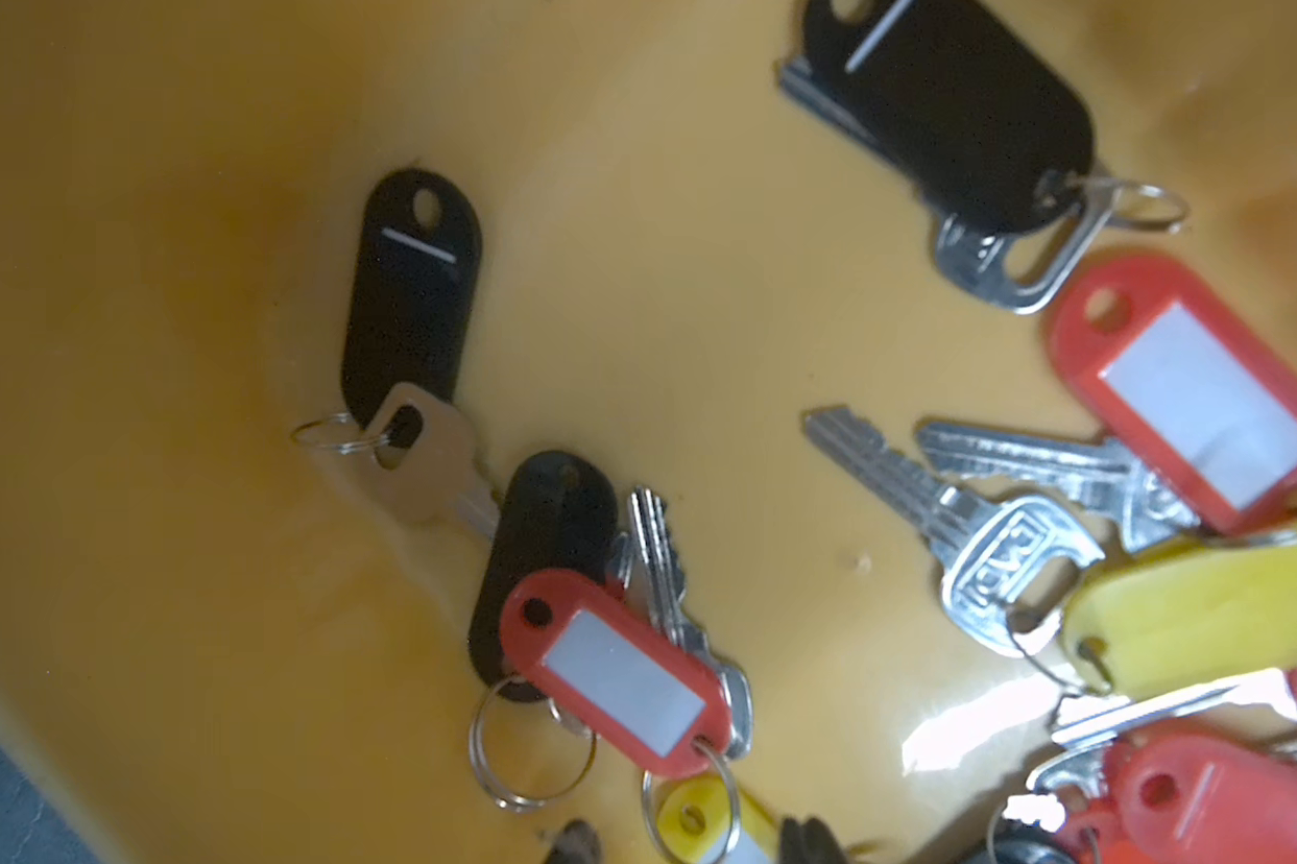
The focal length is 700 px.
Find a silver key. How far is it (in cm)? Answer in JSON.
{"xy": [992, 544], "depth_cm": 12.0}
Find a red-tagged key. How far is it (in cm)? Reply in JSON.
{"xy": [1167, 365], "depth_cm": 10.6}
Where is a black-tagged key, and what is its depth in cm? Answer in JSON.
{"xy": [422, 231], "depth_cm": 12.6}
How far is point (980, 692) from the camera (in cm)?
12.6
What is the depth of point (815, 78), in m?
0.11
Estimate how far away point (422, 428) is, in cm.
13.4
